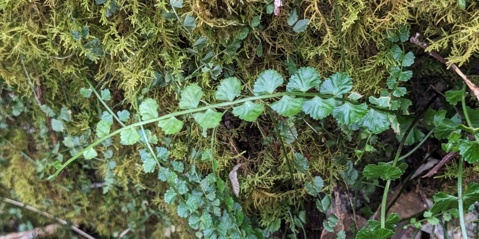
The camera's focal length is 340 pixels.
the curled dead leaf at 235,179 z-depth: 15.7 cm
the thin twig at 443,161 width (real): 0.2 cm
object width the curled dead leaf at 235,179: 0.4 cm
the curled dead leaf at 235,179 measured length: 1.4 cm
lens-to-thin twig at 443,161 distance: 12.7 cm
